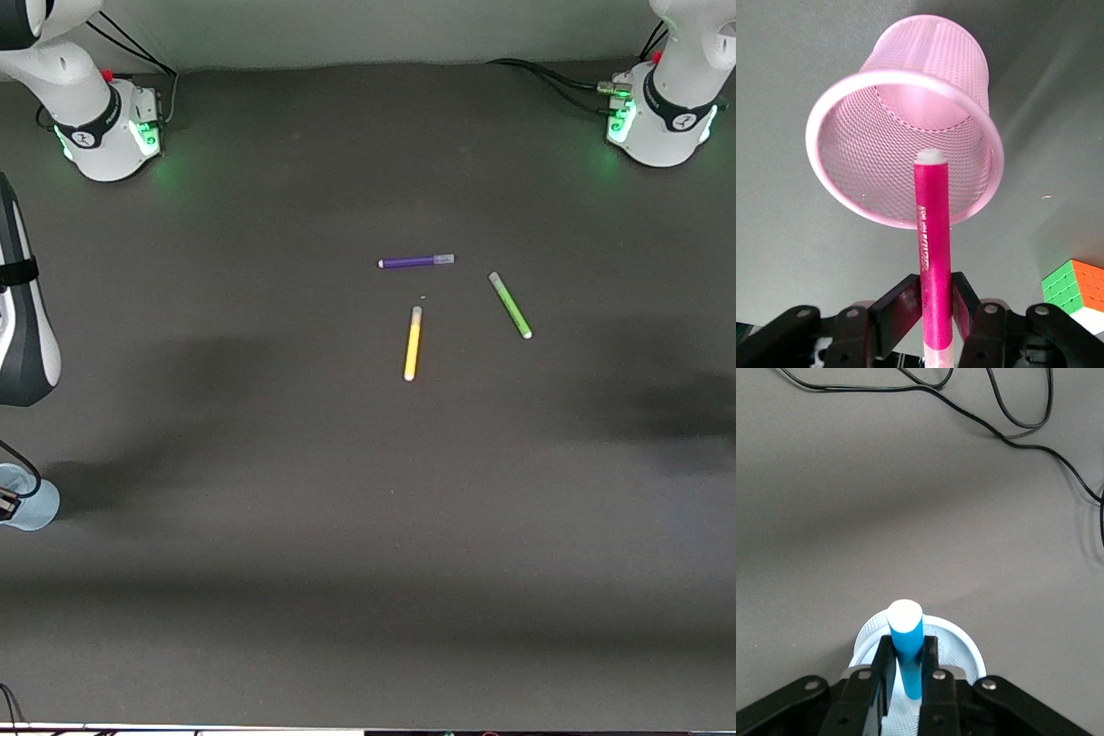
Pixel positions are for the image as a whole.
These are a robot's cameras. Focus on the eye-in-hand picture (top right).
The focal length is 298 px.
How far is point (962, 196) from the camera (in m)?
0.165
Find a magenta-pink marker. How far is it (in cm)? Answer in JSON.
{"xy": [935, 245], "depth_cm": 13.4}
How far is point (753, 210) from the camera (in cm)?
31.7
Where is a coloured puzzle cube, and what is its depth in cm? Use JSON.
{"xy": [1083, 294], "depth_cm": 31.9}
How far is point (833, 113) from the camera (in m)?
0.132
